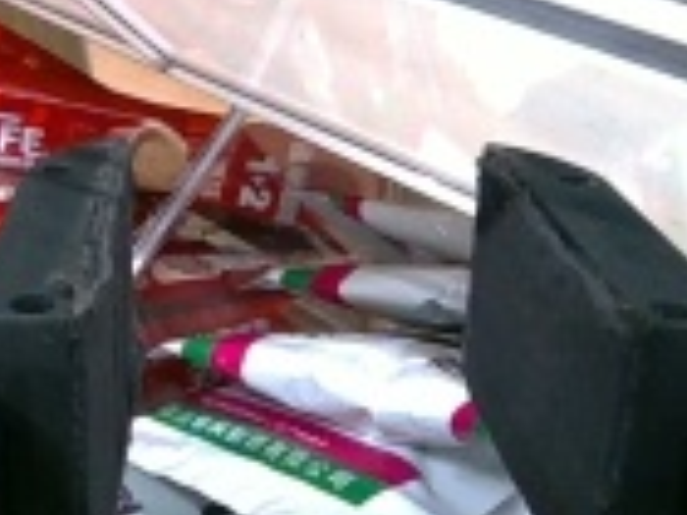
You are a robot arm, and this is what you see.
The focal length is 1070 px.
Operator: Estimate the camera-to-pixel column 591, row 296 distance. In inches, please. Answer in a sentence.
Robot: The camera is 3.0 in from pixel column 591, row 296.
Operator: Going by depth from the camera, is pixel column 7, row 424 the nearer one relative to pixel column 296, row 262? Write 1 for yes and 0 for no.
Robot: 1
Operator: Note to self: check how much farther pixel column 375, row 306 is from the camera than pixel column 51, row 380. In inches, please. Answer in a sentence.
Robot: That's about 4.7 in.
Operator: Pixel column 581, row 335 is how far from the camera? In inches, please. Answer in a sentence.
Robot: I'd say 3.1 in.
